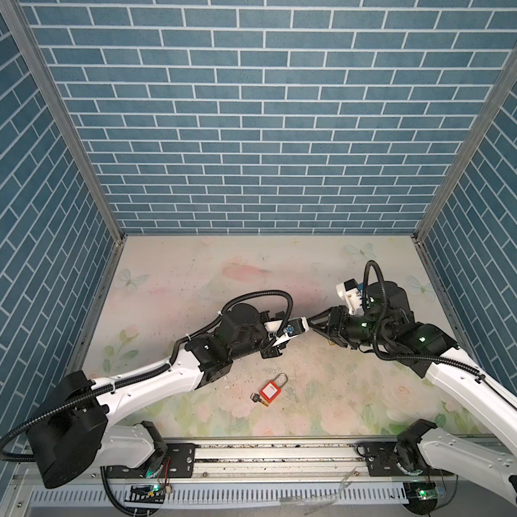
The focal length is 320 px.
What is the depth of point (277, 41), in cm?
76.7
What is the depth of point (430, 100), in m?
0.887
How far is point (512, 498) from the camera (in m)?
0.471
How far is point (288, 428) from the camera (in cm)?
80.1
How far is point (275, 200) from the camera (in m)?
1.145
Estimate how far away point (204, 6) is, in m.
0.716
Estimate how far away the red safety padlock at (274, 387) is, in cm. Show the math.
Actual span ≈ 9.4 cm
Edge pixels: (262, 399), (287, 375)
Span in pixels = √((287 - 262)² + (399 - 375)²) = 35 px
Distance from the camera = focal length · actual span / span in pixels = 320 · 9.4 / 35 = 85.9 cm
